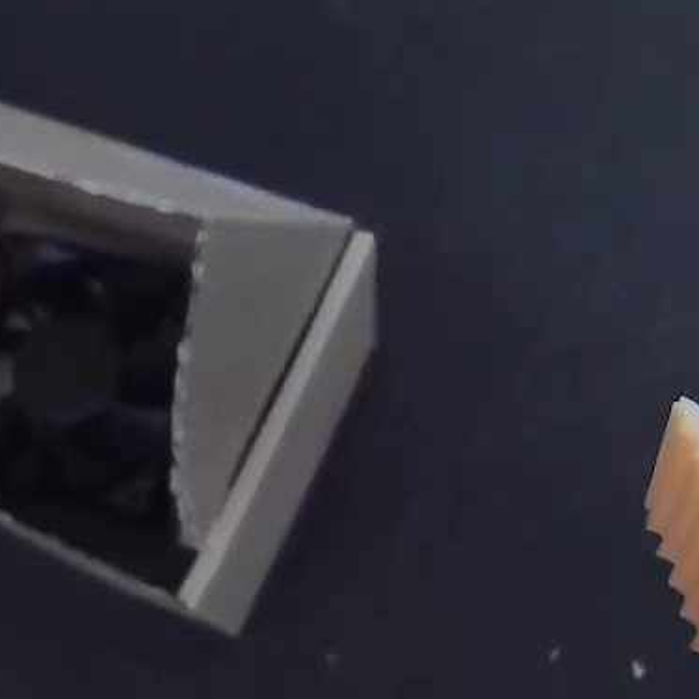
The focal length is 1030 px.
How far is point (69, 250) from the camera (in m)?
0.39
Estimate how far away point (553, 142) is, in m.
0.43
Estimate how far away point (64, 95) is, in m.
0.47
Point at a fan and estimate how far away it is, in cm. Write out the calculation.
Location: (62, 382)
Endpoints: (46, 500), (85, 256)
Size in pixels = √((85 − 46)² + (500 − 256)²) = 247 px
Actual size ≈ 9.4 cm
Depth = focal length × actual size / size in pixels = 1030 × 9.4 / 247 = 39.2 cm
